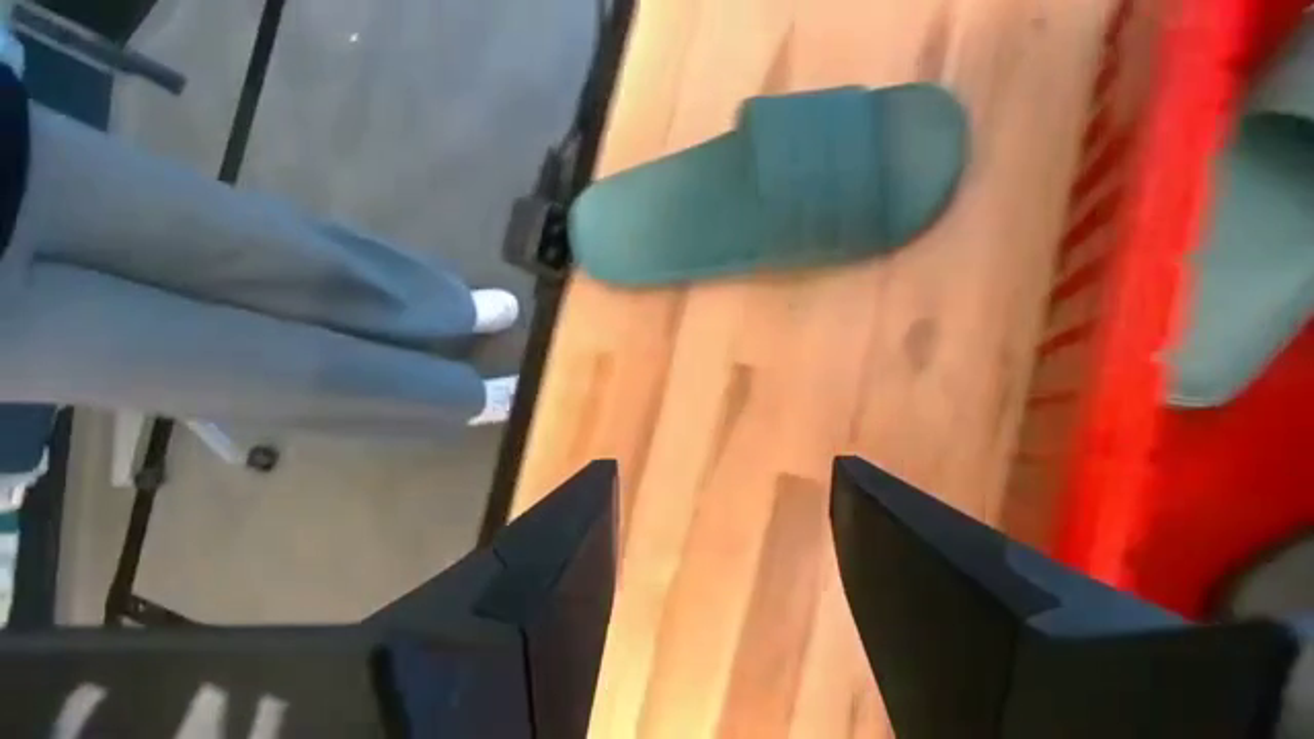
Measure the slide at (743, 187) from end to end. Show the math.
Real span ≈ 25.3 cm
Edges: (571, 209), (968, 159)
Span in the image = √((968 − 571)² + (209 − 159)²) = 400 px
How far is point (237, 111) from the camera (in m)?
1.92
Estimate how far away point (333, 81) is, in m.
1.78
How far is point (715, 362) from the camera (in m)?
0.45
